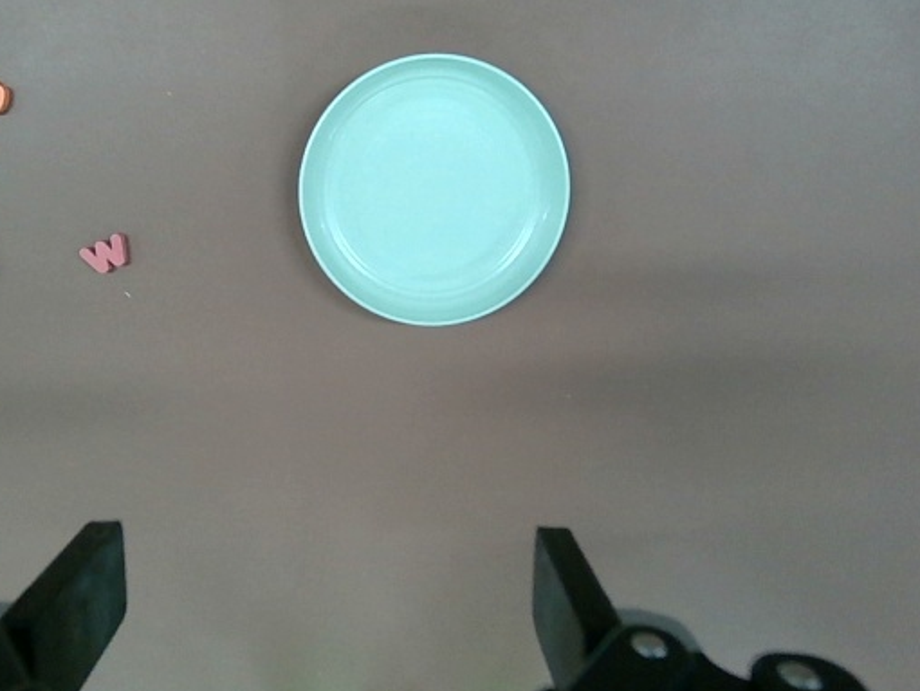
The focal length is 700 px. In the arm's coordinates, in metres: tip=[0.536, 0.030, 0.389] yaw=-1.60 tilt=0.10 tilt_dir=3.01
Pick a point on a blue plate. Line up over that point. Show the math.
Blue plate: pixel (435, 168)
Spot straight below the gripper: (367, 260)
Gap right in the picture: about 0.053 m
Gap up in the picture: about 0.070 m
Picture right, in the arm's axes = (cos(yaw), sin(yaw)) = (cos(-1.60), sin(-1.60)) = (-0.029, -1.000)
Picture up, in the arm's axes = (-sin(yaw), cos(yaw)) = (1.000, -0.029)
Move = gap right * picture right + gap up * picture up = 0.053 * (-0.029, -1.000) + 0.070 * (1.000, -0.029) = (0.068, -0.055) m
New position = tip + move = (0.536, 0.030) + (0.068, -0.055) = (0.604, -0.025) m
Distance to move = sqrt(0.068^2 + (-0.055)^2) = 0.087 m
Lined up to begin with (within 0.02 m)? 0.087 >= 0.02, so no
